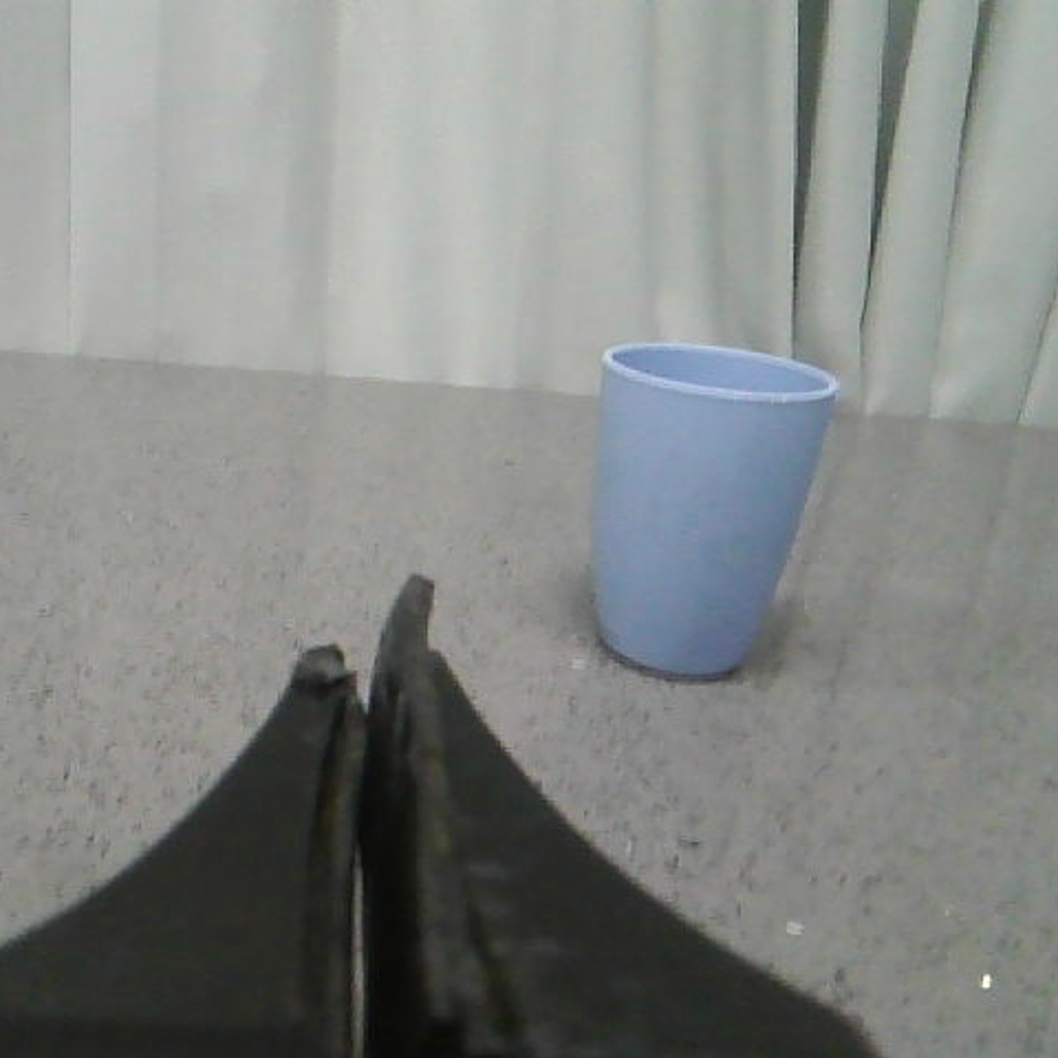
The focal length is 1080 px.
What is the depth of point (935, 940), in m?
0.267
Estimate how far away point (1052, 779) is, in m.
0.342
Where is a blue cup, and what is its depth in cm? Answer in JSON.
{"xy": [713, 430], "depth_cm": 34.5}
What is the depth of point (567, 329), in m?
0.788
